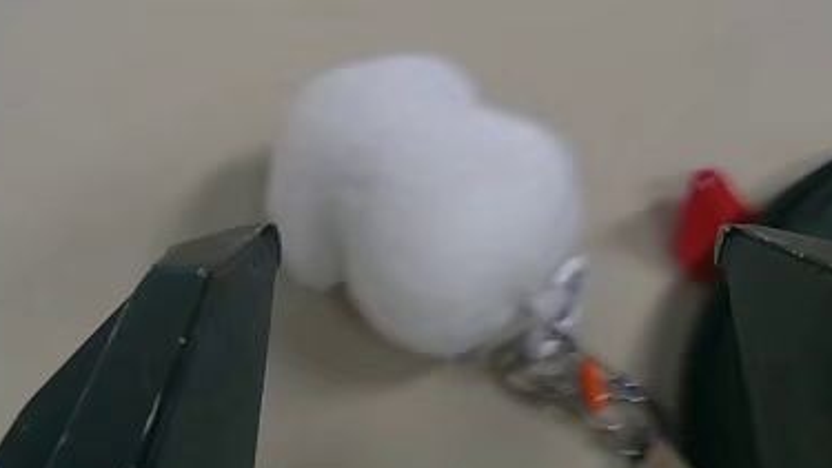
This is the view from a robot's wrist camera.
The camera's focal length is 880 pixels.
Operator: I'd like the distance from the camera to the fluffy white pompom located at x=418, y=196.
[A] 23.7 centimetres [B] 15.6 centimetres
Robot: [B] 15.6 centimetres
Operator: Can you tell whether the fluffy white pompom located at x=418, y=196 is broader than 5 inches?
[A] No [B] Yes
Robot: [A] No
